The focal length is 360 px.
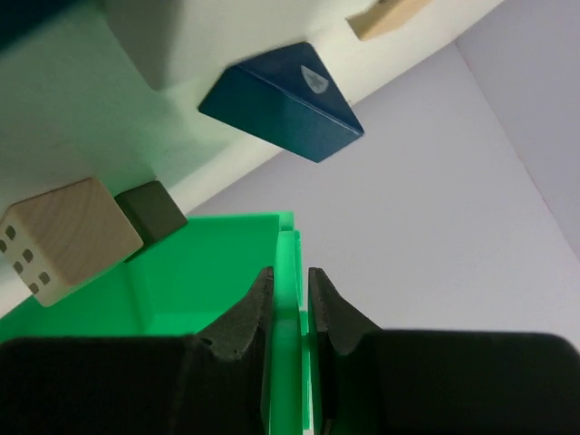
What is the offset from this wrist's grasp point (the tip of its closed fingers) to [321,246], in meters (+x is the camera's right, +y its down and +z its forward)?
(0.042, 0.022, 0.452)

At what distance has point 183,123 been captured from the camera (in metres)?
0.132

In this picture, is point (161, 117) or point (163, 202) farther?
point (163, 202)

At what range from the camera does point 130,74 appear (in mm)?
79

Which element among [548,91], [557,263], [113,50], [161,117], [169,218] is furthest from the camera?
[557,263]

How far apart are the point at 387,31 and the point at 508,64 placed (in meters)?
0.608

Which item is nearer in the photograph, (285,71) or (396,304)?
(285,71)

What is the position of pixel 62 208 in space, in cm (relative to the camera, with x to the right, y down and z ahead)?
(-7.9, -0.5, 12.0)

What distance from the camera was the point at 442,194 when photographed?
2.045 feet

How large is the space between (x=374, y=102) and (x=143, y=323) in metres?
0.514

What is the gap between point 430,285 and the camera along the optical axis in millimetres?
620

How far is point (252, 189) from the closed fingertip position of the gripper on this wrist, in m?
0.447

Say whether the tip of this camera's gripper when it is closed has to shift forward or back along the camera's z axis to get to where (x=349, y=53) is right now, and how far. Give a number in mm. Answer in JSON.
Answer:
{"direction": "forward", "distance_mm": 43}

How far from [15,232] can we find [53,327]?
0.271 feet

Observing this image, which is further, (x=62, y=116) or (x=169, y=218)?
(x=169, y=218)

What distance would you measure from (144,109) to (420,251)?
0.585 metres

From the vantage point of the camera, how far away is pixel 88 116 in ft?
0.280

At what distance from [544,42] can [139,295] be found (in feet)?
2.165

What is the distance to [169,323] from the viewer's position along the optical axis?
0.238 metres

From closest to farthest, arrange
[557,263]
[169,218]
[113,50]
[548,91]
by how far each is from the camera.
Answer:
[113,50]
[169,218]
[548,91]
[557,263]

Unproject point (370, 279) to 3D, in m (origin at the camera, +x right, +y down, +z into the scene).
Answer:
(0.124, 0.096, 0.609)

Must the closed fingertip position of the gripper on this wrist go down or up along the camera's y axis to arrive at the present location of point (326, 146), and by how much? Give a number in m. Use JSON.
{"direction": "up", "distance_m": 0.049}

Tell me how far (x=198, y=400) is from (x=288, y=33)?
107mm

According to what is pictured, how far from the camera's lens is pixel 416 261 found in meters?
0.618

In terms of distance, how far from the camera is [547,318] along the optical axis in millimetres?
644

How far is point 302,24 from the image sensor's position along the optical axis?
111 mm

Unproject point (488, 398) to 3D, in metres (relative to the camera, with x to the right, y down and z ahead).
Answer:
(0.017, 0.015, 0.031)
